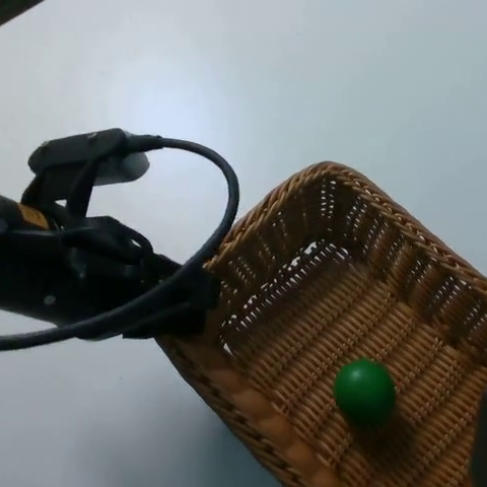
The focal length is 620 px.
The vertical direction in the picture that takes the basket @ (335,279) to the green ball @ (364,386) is down.
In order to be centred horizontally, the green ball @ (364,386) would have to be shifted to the left.
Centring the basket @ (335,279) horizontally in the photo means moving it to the left.
